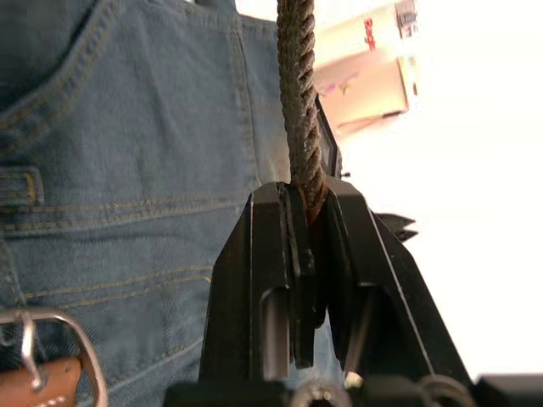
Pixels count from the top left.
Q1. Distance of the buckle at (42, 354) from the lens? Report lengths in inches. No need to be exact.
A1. Approximately 5 inches.

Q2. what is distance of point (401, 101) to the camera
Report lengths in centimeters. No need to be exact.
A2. Approximately 55 centimeters.

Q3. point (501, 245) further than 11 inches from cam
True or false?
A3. True.

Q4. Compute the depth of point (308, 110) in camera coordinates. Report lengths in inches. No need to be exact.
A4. Approximately 3 inches.

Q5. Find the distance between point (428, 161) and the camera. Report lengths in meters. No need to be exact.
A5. Approximately 0.58 meters.

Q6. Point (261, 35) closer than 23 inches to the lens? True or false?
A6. True.

